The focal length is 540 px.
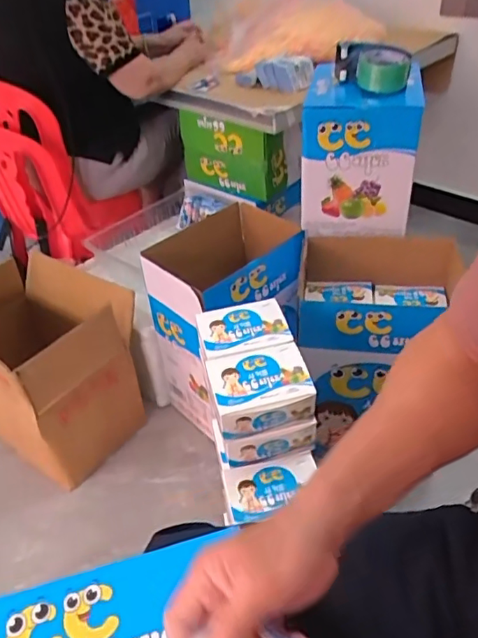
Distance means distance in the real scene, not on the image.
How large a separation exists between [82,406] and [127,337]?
18.6cm

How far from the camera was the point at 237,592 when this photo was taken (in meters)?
0.350

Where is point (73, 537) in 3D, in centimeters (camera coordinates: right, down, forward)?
(-35.3, 46.6, 115.3)

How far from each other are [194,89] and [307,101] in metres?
0.530

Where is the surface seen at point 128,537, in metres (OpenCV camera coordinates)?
(-0.239, 0.475, 1.174)

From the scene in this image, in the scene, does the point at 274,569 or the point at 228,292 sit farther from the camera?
the point at 228,292

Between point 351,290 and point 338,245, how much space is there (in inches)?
3.82

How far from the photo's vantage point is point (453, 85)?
1770 mm

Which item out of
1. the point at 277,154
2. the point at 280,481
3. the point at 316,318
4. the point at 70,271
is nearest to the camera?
the point at 280,481

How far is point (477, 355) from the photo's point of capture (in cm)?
41.5

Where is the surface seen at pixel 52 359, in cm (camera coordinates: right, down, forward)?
(-36.3, 7.8, 103.9)

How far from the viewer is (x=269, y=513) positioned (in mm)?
763

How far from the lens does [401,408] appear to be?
1.402 feet

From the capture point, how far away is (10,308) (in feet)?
4.410

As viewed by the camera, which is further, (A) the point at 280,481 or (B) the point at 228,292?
(B) the point at 228,292

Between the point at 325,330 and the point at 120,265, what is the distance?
0.557m

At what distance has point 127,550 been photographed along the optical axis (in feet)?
3.798

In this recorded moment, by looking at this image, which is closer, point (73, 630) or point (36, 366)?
point (73, 630)

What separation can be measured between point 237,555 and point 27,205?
1.226 meters

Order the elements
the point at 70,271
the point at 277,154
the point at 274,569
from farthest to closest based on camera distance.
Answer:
the point at 277,154 → the point at 70,271 → the point at 274,569

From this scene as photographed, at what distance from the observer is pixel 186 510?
122.1 cm

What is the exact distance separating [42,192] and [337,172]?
0.758 m

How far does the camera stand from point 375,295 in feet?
3.661
